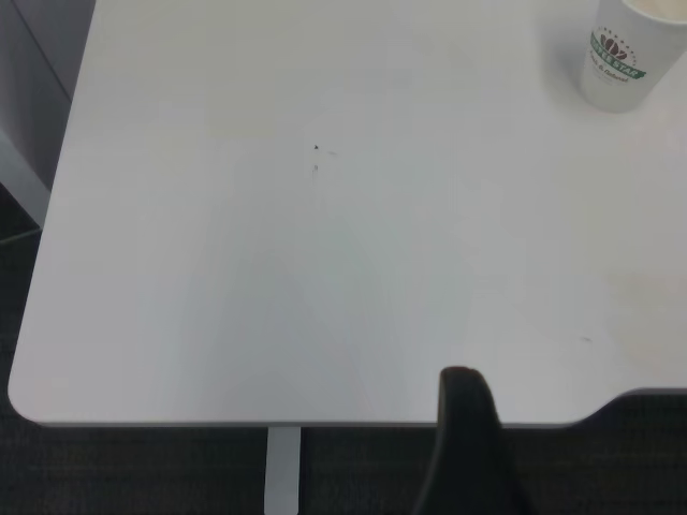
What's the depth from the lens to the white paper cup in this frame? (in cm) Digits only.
52.1

